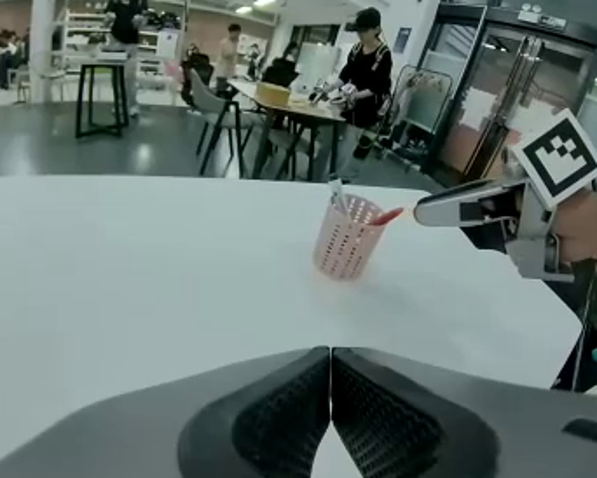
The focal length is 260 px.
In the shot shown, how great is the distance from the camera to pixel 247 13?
13.800 ft

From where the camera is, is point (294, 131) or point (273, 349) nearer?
point (273, 349)

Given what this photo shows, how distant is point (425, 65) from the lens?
3.458m

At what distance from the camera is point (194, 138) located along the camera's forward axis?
2739 millimetres

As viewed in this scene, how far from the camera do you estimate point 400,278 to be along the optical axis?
16.08 inches

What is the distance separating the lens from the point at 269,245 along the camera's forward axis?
0.406 meters

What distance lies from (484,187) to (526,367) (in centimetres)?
29.5

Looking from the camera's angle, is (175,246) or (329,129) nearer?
(175,246)

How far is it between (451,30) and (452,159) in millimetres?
2155

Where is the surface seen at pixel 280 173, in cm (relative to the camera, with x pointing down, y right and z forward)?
(-47.6, -13.8, 188.1)

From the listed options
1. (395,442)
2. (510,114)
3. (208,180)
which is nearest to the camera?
(395,442)

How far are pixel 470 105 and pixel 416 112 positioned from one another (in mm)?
885

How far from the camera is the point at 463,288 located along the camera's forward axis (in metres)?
0.420

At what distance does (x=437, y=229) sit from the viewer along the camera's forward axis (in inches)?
23.30

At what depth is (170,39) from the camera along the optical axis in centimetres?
352.5

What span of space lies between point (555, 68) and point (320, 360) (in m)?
4.046

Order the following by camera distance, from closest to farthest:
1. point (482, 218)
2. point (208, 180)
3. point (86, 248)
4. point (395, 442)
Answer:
point (395, 442)
point (482, 218)
point (86, 248)
point (208, 180)

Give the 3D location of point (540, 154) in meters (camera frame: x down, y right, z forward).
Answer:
(-0.069, 0.202, 0.162)

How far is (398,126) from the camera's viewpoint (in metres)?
3.983

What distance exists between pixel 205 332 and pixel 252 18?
6.130 meters

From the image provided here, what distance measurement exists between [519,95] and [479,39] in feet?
3.504

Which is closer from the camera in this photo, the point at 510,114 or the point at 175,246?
the point at 175,246

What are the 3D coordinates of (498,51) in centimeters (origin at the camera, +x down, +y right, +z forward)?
(-251.5, 264.7, 243.4)
